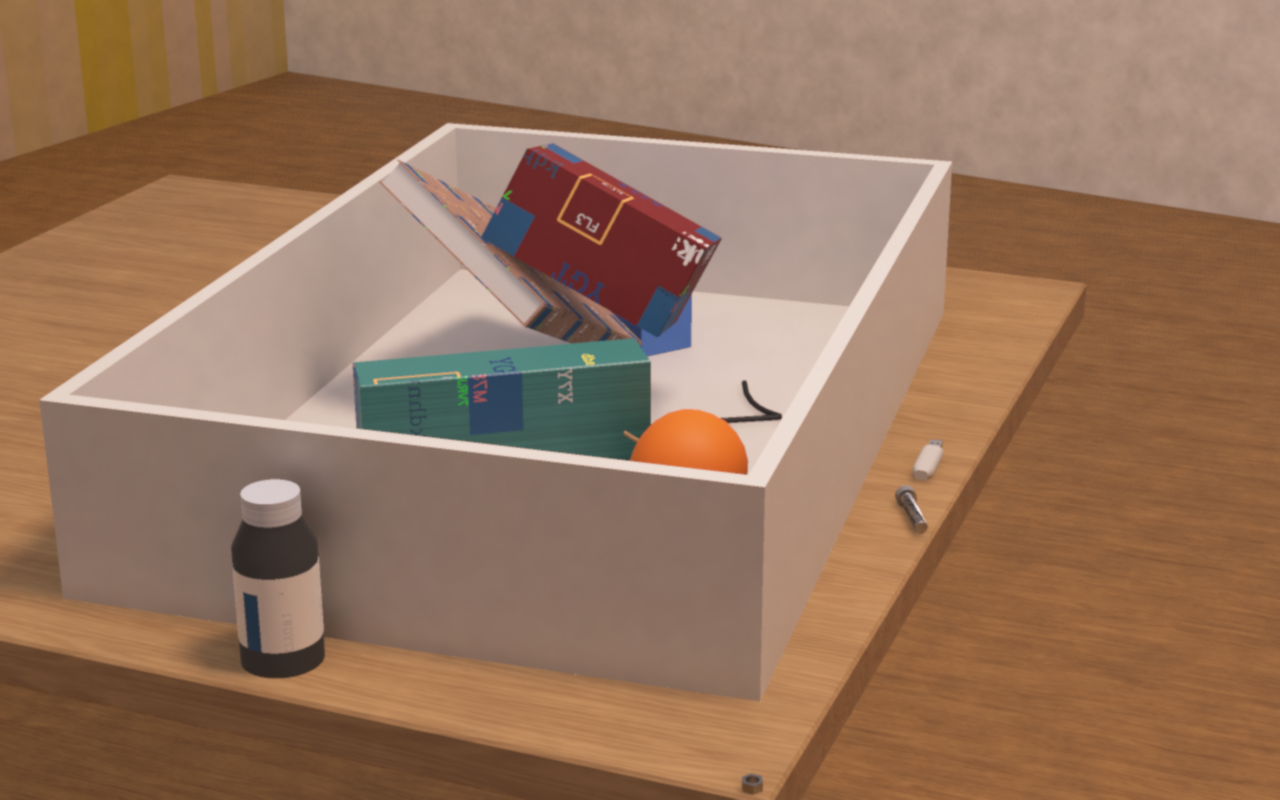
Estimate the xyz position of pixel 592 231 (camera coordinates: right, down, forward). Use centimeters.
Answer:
(-3.0, -10.6, 131.6)

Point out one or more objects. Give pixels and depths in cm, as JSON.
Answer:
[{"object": "nut", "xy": [752, 784], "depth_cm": 98.7}, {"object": "box", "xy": [601, 237], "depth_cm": 131.6}]

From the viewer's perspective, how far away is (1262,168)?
4017mm

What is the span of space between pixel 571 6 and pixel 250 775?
110.12 inches

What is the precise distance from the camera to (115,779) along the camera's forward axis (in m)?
2.23

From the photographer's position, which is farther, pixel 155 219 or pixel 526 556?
pixel 155 219

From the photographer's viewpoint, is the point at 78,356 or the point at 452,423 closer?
the point at 452,423

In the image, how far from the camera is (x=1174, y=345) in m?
3.42

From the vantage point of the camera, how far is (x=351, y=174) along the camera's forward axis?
4.36 meters

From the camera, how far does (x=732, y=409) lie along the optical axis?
1417 millimetres

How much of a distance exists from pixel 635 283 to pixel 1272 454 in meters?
1.94

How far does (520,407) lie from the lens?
4.065 feet

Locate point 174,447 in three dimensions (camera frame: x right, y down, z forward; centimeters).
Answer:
(-24.7, 2.5, 111.3)

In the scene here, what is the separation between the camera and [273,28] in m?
5.13

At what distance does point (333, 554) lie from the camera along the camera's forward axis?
3.639 ft

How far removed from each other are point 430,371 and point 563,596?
211mm

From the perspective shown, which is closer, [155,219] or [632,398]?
[632,398]

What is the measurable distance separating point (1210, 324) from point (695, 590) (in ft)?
8.66
